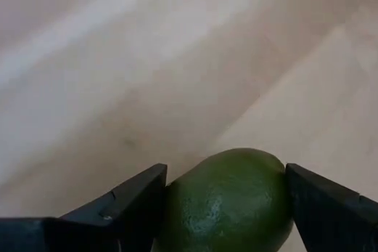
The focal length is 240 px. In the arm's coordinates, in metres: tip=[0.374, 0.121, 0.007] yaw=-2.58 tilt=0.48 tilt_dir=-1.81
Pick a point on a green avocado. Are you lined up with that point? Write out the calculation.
Green avocado: at (224, 203)
Spot straight below the gripper: (218, 174)
Offset right in the picture ≈ -0.007 m, ignoring height (the point only appears right of the landing spot because of the viewpoint)
Offset up in the picture ≈ -0.006 m
Picture right, in the arm's axes = (cos(yaw), sin(yaw)) = (cos(-2.58), sin(-2.58)) = (-0.846, -0.533)
Picture up, in the arm's axes = (-sin(yaw), cos(yaw)) = (0.533, -0.846)
Move = offset right × picture right + offset up × picture up = -0.007 × (-0.846, -0.533) + (-0.006) × (0.533, -0.846) = (0.003, 0.009) m
Target = tip + move = (0.374, 0.121) + (0.003, 0.009) = (0.377, 0.130) m
Distance to move = √(0.003² + 0.009²) = 0.009 m
Lined up (within 0.02 m)? 0.009 < 0.02, so yes
